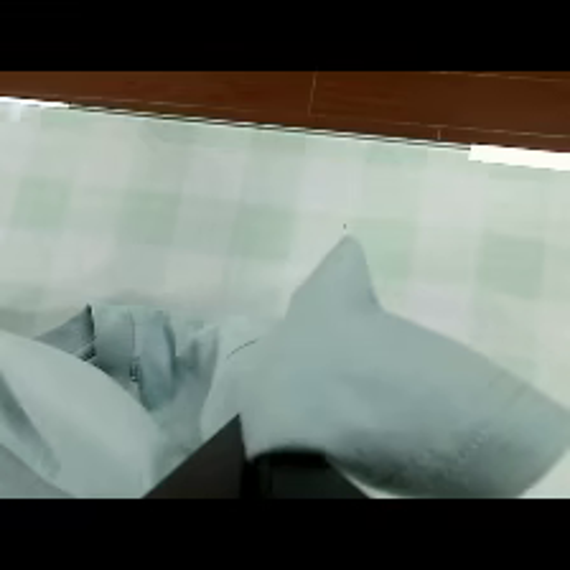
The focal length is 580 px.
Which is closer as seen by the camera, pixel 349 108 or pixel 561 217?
pixel 561 217

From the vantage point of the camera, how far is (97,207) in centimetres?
39.4

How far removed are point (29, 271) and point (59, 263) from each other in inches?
0.84

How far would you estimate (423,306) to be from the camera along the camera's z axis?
0.353 meters

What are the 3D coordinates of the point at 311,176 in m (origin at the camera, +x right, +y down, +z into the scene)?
(0.042, -0.091, 0.380)

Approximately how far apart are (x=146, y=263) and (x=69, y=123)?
0.399ft

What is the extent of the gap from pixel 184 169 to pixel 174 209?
0.098 feet

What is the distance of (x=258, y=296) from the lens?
0.366 m

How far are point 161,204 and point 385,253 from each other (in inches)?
5.89

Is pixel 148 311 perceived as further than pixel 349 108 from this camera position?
No

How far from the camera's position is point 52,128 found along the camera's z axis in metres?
0.412

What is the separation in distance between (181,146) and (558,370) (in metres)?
0.274

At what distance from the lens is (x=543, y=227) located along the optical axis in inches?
14.05

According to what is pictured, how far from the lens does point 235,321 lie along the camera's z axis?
1.185 feet

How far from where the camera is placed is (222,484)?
0.138 m

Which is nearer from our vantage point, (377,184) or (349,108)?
(377,184)

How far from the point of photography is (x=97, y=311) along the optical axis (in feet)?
1.185

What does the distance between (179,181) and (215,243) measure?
5.1cm

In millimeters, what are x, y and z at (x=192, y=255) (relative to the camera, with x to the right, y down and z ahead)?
(-36, -40, 378)

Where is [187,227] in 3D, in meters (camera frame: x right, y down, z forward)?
(-0.040, -0.059, 0.383)

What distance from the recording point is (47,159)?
1.337 ft
